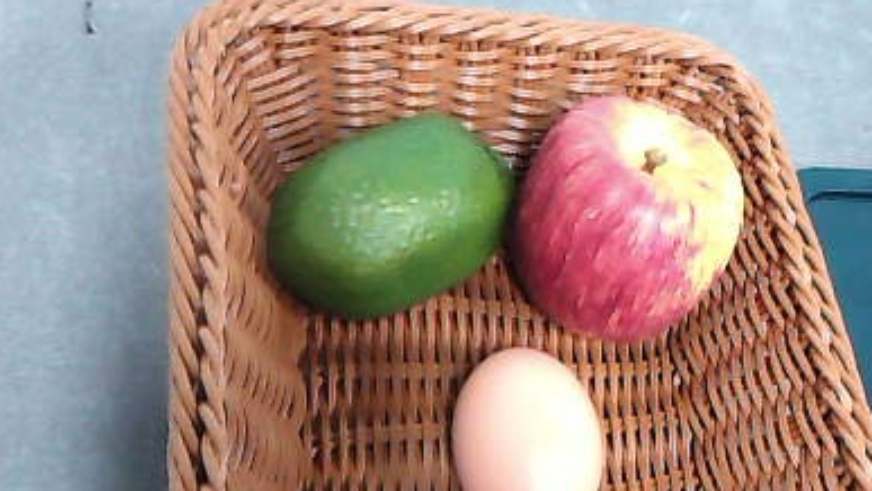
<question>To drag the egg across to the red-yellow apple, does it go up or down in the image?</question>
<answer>up</answer>
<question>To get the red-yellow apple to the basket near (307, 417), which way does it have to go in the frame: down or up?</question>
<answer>down</answer>
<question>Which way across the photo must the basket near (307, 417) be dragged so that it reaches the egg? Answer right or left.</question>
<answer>right</answer>
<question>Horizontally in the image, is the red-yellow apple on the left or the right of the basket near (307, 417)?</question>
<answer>right</answer>
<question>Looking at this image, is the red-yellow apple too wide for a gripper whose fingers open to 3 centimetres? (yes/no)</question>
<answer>yes</answer>
